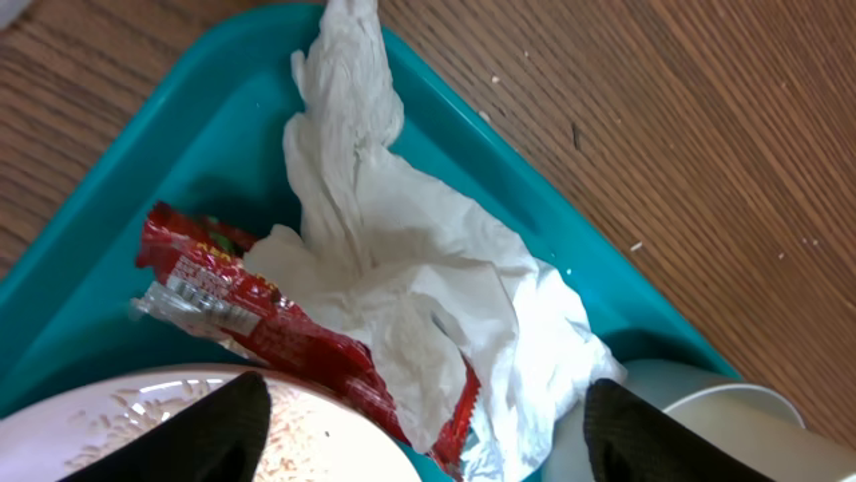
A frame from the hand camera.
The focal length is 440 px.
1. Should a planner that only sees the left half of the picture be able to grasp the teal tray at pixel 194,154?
Yes.
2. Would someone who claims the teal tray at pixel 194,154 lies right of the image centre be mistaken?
Yes.
